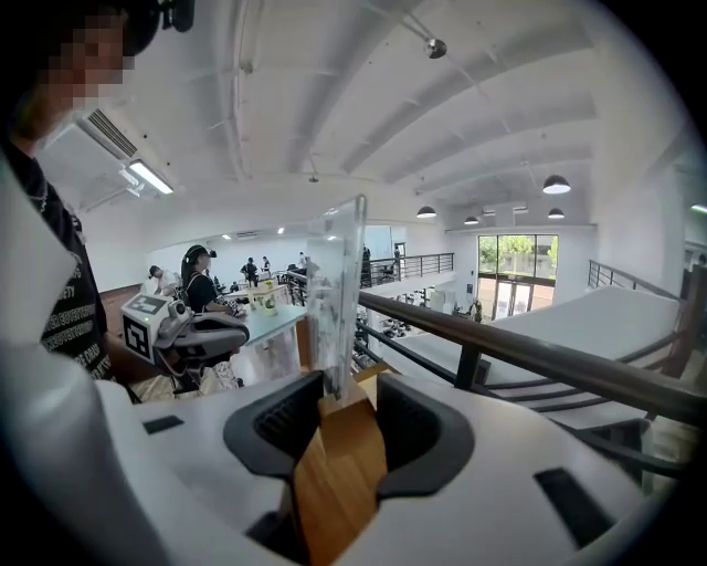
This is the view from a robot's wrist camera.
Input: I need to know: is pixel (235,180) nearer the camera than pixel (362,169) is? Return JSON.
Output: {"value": true}
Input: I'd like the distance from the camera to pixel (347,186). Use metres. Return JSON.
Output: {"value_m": 4.25}
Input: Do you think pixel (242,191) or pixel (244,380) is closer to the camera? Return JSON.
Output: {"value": "pixel (244,380)"}
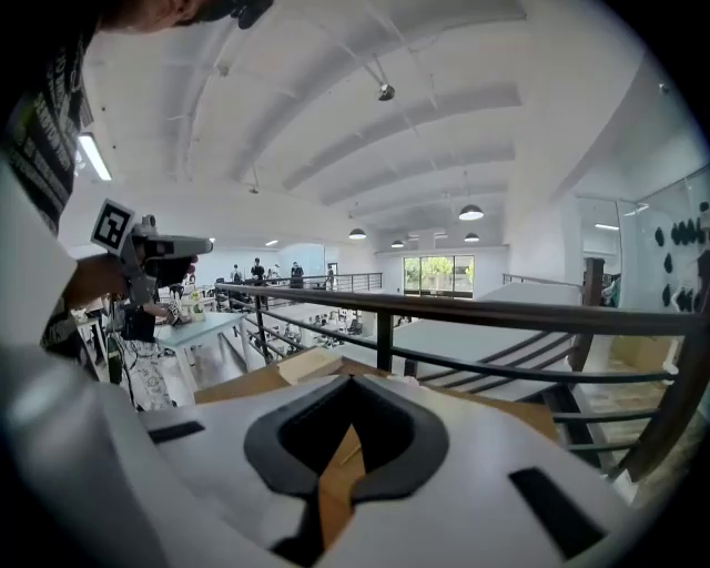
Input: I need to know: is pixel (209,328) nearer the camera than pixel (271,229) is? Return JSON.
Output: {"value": true}
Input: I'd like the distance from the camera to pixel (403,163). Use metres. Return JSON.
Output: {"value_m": 3.42}
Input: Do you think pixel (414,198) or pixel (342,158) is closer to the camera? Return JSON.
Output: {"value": "pixel (342,158)"}
